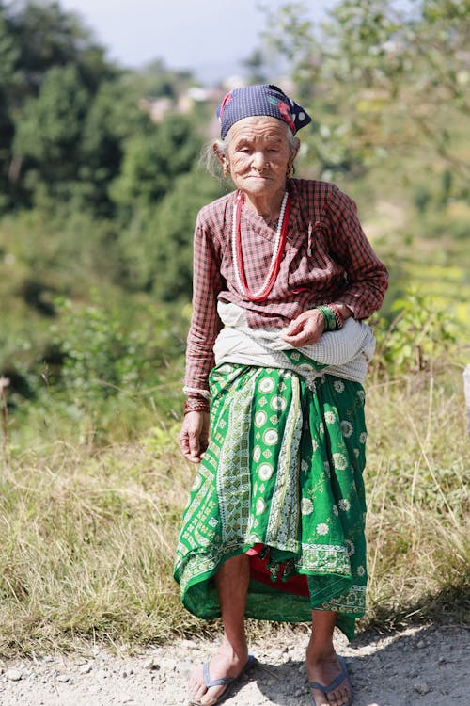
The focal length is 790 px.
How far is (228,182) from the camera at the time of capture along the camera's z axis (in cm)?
246

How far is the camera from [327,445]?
2.20m

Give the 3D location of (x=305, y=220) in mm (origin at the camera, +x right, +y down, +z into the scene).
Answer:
(197, -371, 2217)

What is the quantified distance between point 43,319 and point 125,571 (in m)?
24.0

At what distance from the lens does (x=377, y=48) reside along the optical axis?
728cm

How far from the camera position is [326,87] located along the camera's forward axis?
31.2ft

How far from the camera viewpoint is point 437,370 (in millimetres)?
3818

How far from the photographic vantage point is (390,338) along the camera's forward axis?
13.7 feet

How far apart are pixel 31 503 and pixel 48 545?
0.28 meters

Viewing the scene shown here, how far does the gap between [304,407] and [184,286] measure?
24834mm

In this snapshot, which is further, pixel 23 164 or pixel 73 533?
pixel 23 164

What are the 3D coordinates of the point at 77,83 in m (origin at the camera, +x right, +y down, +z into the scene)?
(-7.31, -12.50, 36.66)

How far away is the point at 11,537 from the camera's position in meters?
2.87

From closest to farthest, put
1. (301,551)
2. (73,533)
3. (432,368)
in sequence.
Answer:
(301,551) → (73,533) → (432,368)

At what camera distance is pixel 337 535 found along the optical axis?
84.0 inches

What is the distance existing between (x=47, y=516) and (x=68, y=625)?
53cm

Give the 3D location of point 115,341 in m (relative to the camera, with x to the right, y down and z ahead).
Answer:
(-0.93, -0.09, 6.11)

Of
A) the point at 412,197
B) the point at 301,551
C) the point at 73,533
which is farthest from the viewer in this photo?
the point at 412,197

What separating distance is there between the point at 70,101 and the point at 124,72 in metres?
8.68

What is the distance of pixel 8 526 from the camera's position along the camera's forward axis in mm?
2910

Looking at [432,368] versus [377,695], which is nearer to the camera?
[377,695]

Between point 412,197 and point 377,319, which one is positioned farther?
point 412,197

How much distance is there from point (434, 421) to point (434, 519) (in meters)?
0.66
